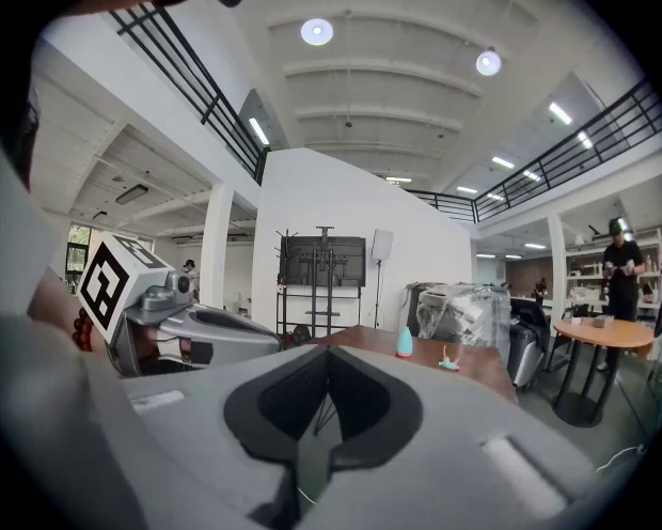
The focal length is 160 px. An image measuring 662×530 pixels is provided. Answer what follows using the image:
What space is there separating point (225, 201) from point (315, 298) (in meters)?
1.739

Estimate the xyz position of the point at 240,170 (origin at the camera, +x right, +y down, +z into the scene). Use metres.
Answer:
(-1.368, -1.435, 2.051)

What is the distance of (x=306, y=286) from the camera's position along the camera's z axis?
2194 mm

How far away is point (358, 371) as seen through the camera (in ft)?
0.239

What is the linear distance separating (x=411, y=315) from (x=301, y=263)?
152.1cm

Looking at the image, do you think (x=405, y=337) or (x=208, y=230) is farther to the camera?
(x=208, y=230)

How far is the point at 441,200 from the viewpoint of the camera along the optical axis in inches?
154.91

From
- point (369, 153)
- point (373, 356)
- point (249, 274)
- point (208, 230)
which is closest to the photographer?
point (373, 356)

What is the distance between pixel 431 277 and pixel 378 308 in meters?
1.007

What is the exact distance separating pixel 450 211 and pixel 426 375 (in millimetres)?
5404

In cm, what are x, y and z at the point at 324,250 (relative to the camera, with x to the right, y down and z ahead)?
(-8.9, -18.5, 205.9)

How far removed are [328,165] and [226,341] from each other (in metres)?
2.994

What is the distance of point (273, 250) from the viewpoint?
245.6 cm

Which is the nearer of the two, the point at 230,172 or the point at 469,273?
the point at 230,172

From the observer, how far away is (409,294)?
191.4 cm

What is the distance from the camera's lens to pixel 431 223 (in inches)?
93.12

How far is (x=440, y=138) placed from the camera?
3.723 metres

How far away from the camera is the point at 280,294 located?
2.223 metres

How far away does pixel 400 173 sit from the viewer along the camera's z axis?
5.755 metres

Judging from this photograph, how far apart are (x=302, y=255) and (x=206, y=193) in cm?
207.3

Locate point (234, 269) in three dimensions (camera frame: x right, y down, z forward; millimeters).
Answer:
(-2487, 127, 3791)

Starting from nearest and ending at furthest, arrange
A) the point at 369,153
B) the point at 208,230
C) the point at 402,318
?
the point at 208,230 < the point at 402,318 < the point at 369,153

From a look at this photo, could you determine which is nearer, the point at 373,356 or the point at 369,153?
the point at 373,356
